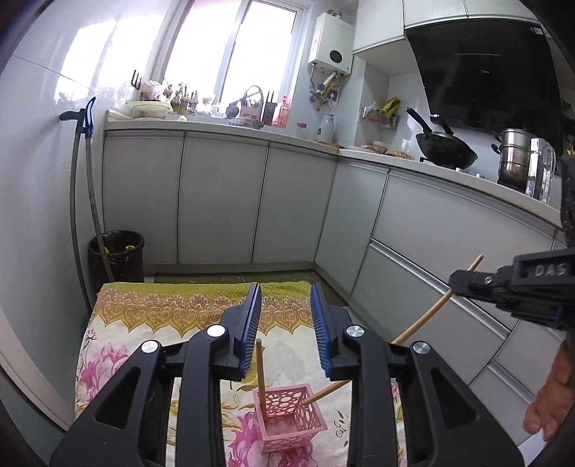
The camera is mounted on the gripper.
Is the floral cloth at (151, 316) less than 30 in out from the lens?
yes
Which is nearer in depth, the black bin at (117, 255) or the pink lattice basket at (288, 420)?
The pink lattice basket is closer.
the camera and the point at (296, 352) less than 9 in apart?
no
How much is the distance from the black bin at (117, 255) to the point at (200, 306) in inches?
Straight line: 17.2 in.
